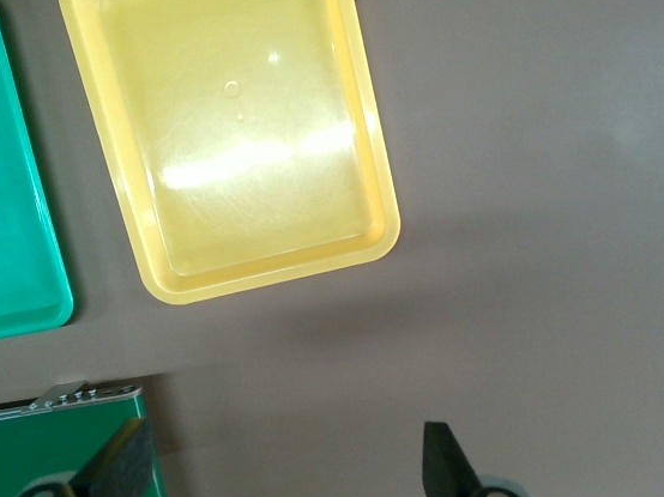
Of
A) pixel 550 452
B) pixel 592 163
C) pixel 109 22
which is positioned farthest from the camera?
pixel 550 452

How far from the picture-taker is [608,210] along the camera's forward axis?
0.497 meters

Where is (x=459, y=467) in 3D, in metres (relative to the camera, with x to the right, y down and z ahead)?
(0.033, 0.057, 0.118)

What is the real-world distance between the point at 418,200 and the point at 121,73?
1.068 feet

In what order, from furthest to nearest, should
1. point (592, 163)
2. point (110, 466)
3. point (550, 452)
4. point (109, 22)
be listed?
point (550, 452) → point (592, 163) → point (109, 22) → point (110, 466)

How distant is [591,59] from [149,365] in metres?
0.564

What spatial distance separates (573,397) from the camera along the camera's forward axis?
1.714 feet

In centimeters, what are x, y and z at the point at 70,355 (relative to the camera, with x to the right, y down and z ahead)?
(-28.7, 11.7, 49.5)

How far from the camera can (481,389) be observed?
1.697 feet

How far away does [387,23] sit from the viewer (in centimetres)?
46.5

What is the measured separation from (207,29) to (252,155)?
128 mm

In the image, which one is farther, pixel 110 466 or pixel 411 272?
pixel 411 272

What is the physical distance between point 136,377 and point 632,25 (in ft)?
2.081

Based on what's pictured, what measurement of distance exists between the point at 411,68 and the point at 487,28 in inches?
3.33

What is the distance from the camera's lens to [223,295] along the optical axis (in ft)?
1.616

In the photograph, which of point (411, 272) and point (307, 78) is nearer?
point (307, 78)

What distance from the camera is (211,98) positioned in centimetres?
46.6

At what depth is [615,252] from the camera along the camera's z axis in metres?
0.503

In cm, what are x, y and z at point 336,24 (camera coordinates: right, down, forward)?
(0.4, -21.6, 45.2)

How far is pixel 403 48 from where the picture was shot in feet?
1.536

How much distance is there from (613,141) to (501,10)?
178 millimetres

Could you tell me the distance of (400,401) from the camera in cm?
51.5

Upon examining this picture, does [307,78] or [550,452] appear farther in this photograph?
[550,452]
